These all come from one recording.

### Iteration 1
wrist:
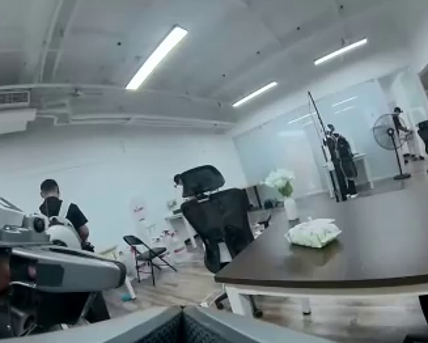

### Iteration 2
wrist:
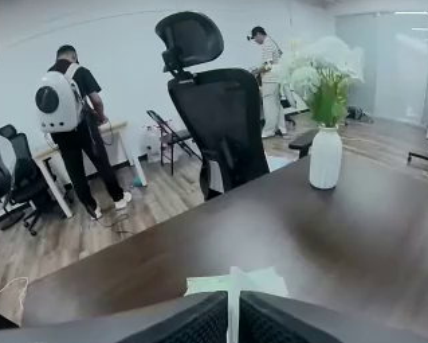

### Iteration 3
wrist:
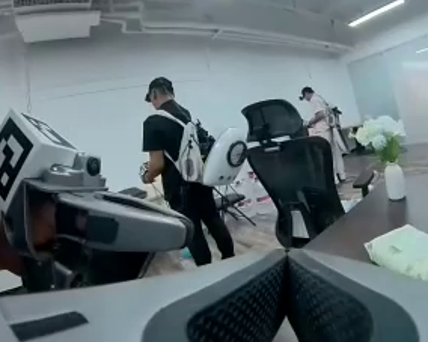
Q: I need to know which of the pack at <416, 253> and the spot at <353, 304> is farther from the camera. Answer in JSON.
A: {"value": "pack at <416, 253>"}
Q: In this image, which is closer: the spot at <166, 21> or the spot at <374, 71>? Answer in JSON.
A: {"value": "spot at <166, 21>"}
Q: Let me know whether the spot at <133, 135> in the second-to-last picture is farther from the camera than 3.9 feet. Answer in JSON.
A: {"value": true}
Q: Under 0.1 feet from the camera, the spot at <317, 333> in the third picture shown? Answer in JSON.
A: {"value": false}
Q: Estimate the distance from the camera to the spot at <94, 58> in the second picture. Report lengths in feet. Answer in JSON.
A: {"value_ft": 8.1}
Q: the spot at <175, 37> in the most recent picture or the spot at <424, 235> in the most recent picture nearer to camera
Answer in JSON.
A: {"value": "spot at <424, 235> in the most recent picture"}
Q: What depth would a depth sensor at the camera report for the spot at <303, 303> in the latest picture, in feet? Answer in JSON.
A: {"value_ft": 0.3}
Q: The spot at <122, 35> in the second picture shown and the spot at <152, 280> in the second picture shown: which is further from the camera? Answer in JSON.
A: {"value": "spot at <122, 35> in the second picture shown"}
